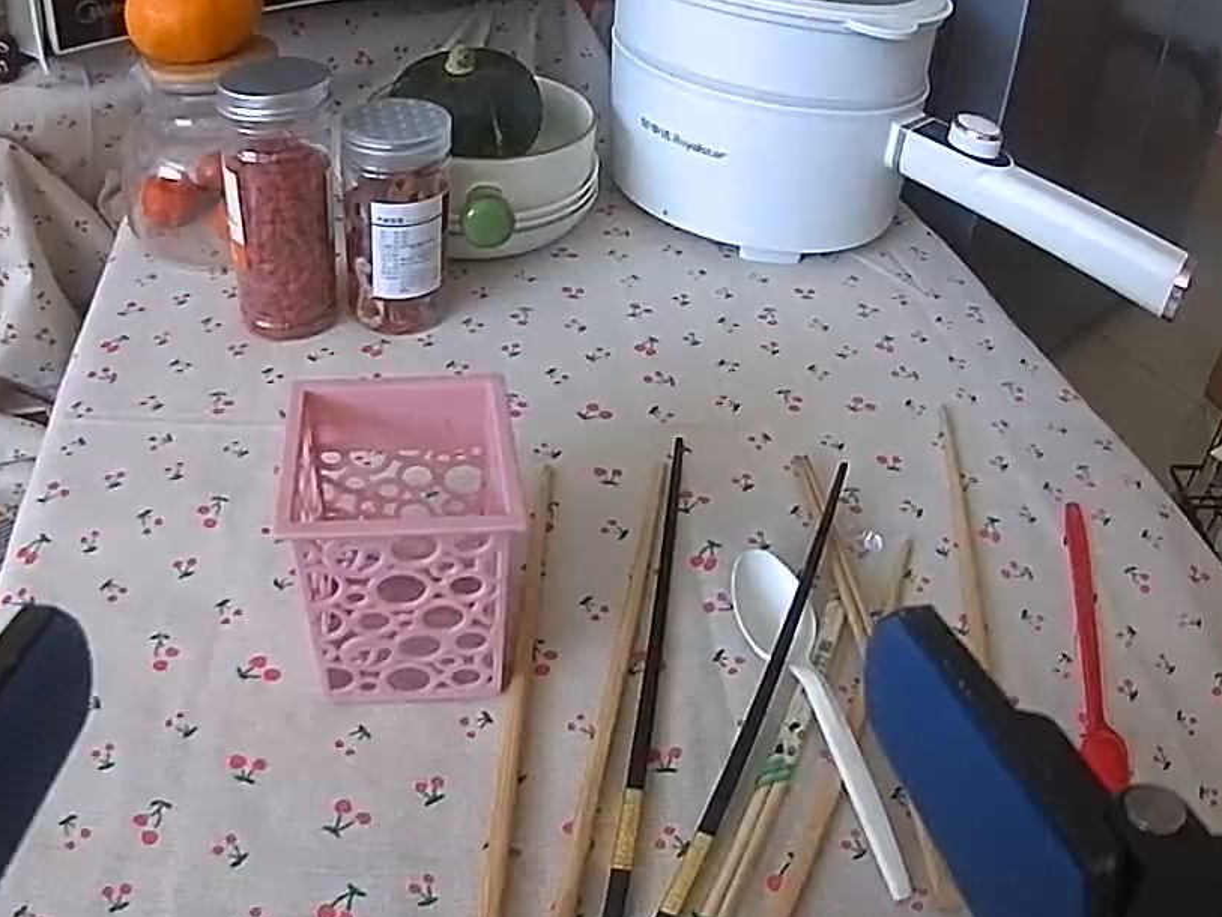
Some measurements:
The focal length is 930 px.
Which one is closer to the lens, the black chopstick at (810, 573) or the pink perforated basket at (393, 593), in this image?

The pink perforated basket, by the look of it.

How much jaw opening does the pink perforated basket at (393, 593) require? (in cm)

The pink perforated basket at (393, 593): about 7.1 cm.

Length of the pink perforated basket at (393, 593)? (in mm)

It's about 119 mm long.

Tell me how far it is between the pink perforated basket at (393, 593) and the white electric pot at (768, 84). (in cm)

37.5 cm or so.

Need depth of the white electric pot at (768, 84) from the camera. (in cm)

About 50.8 cm.

